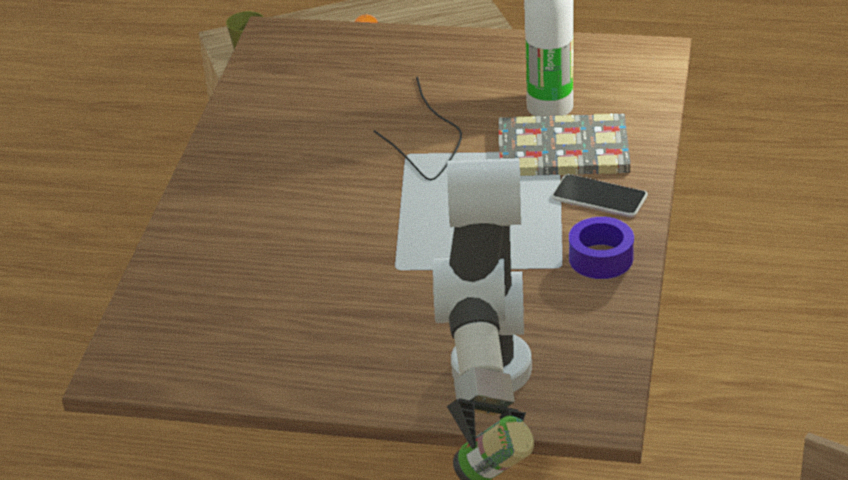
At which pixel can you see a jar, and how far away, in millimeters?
[494,450], 2453 millimeters

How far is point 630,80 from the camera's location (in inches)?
135.09

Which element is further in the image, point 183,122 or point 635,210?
point 183,122

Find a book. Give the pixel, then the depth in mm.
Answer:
[566,144], 3240 mm

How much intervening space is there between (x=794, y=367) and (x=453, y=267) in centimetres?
163.9

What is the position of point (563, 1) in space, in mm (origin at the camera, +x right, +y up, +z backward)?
(253, 433, -3204)

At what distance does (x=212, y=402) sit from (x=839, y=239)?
209.8 centimetres

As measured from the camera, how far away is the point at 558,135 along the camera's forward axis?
128.48 inches

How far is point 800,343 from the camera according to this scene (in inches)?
160.03

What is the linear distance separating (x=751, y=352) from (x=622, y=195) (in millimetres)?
1060

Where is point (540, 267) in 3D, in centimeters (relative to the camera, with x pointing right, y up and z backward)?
(19.7, -4.7, -299.4)

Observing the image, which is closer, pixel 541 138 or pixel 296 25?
pixel 541 138

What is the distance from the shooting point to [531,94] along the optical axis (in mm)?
3330

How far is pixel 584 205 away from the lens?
3115 millimetres

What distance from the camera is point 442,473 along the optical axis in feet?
12.468

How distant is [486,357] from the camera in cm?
254.0

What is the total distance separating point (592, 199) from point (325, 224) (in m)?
0.474

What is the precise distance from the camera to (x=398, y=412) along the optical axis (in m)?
2.735
